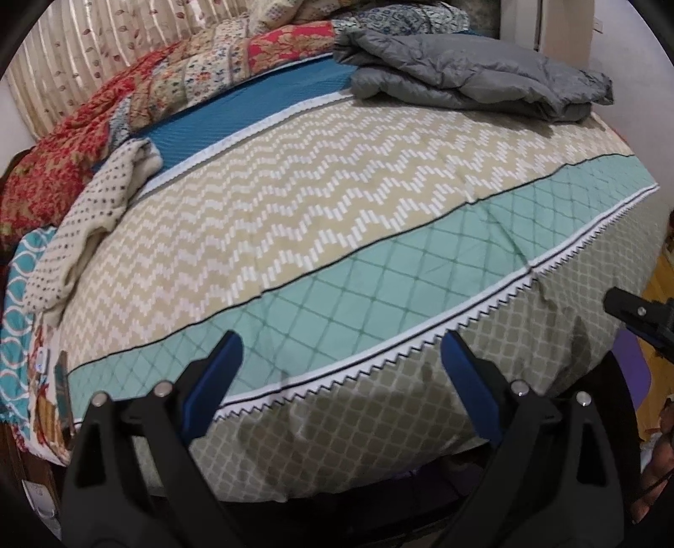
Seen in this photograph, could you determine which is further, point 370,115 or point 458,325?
point 370,115

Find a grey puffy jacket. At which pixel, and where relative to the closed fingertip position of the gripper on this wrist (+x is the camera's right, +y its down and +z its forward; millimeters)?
(472, 79), offset (177, -286, 112)

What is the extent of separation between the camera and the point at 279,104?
1.325 feet

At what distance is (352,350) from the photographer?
178 millimetres

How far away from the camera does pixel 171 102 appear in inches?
18.48

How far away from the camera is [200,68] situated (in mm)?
446

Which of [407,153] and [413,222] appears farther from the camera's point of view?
[407,153]

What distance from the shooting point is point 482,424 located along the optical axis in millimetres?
66

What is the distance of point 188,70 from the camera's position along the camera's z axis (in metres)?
0.44

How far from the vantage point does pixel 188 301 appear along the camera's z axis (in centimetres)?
22.8

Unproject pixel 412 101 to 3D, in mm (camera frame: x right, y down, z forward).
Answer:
(107, -243, 312)

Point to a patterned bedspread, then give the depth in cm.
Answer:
(337, 219), 23.4 cm

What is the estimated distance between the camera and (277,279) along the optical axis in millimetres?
219

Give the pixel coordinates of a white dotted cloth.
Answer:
[88,219]

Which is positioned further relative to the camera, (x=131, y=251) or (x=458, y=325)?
(x=131, y=251)

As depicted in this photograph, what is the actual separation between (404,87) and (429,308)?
1.014 feet

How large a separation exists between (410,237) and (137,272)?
33.2cm

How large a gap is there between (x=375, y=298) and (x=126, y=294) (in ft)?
1.00

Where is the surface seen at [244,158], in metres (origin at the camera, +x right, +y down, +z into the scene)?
(-0.137, -0.157, 0.331)

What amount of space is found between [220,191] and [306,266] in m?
0.18
